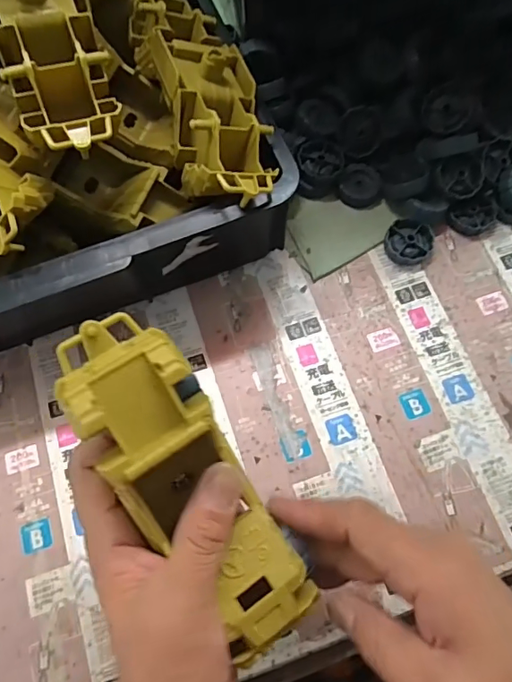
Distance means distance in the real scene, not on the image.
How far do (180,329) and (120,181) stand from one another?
0.121 metres

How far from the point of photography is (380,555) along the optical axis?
0.736 ft

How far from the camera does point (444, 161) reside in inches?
15.98

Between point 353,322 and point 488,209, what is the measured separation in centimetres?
15.5

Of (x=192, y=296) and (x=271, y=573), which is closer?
(x=271, y=573)

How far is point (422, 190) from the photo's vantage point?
0.412 meters

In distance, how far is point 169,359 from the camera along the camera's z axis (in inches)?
8.12

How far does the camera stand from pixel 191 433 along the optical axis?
20.7cm

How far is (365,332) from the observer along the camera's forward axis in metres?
0.397

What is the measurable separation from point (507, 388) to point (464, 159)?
0.616ft

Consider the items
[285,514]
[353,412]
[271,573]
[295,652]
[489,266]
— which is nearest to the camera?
[271,573]

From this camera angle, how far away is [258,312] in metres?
0.403

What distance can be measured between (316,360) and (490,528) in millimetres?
169

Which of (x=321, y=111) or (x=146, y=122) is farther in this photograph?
(x=321, y=111)

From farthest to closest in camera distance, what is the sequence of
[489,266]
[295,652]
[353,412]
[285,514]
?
1. [489,266]
2. [353,412]
3. [295,652]
4. [285,514]

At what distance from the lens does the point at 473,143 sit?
0.398m

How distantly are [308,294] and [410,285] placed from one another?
84mm

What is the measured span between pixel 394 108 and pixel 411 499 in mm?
319

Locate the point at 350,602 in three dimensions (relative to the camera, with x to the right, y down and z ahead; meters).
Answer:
(0.046, 0.128, 0.243)

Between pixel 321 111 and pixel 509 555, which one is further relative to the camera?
pixel 321 111

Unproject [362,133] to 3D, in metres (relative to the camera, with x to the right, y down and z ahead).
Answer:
(0.089, -0.173, 0.417)

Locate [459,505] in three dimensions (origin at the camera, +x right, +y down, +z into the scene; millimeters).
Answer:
(143, 115, 350)

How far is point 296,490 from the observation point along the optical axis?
355mm
